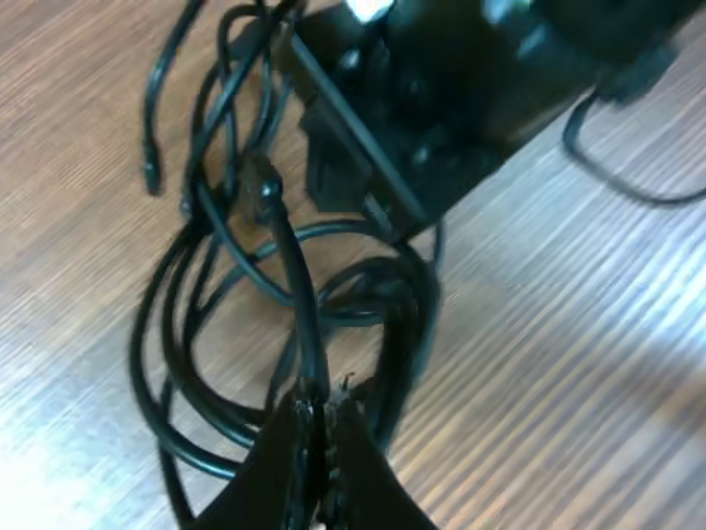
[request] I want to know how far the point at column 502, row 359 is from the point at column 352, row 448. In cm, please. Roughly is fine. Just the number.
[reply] 20
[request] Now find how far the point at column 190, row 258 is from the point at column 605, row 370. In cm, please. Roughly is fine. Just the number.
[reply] 22
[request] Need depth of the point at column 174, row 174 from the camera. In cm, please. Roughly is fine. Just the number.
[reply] 25
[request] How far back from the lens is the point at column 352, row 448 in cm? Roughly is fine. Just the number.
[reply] 8
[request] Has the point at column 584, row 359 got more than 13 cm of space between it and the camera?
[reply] yes
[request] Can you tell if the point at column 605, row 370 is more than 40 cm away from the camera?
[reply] no
